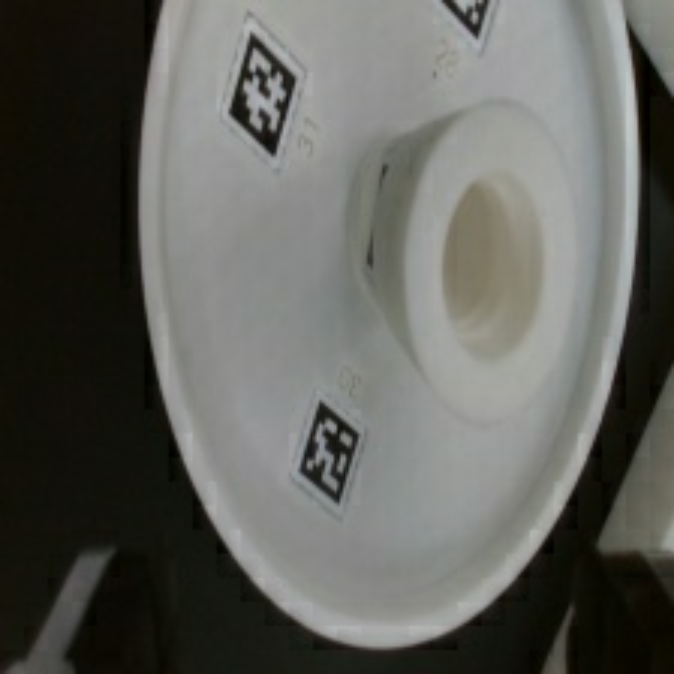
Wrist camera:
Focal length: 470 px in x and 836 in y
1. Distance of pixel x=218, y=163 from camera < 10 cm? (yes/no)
No
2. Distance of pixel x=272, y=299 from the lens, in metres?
Roughly 0.198 m
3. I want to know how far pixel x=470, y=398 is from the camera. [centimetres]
Roughly 11.7 cm
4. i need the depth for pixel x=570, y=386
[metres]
Roughly 0.217 m
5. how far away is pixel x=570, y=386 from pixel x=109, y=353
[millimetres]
Roughly 200 mm
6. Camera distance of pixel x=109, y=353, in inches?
Roughly 7.7 in
